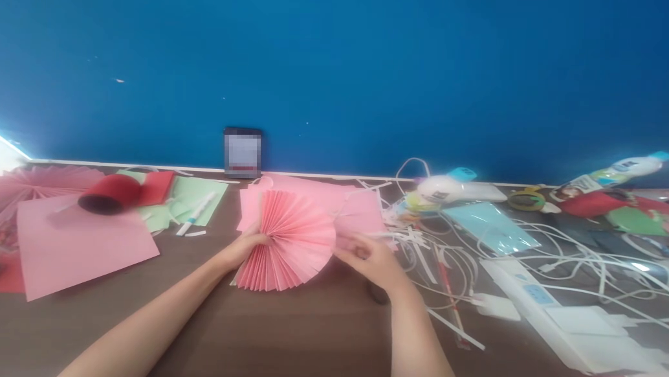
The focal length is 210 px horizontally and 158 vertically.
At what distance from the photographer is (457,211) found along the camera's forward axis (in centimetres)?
59.6

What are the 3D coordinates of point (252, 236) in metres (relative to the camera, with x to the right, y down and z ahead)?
(-0.124, 0.098, 0.293)

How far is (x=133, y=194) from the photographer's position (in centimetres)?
31.4

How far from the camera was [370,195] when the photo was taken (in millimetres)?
562

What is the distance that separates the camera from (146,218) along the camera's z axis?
30.5 cm

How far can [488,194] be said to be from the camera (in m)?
0.682

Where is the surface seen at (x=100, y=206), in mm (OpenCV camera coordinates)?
(-398, 42, 267)

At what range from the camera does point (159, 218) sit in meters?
0.315

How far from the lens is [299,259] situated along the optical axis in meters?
0.326

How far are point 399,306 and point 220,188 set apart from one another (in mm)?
407

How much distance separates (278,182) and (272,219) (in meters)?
0.189

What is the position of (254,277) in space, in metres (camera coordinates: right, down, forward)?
(-0.119, 0.179, 0.292)

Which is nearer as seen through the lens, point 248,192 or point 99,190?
point 99,190

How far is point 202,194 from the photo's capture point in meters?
0.391

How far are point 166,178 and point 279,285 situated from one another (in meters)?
0.365

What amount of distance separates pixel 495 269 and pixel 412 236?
14.9cm

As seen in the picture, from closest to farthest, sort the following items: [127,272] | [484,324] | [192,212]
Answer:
[127,272] < [192,212] < [484,324]

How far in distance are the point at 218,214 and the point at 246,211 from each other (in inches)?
2.29

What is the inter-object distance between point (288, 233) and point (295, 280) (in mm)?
89

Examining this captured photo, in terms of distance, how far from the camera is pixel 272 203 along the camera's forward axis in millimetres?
343

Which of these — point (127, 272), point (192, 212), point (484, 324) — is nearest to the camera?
point (127, 272)

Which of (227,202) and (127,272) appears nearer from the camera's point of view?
(127,272)

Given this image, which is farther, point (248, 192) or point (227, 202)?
point (248, 192)
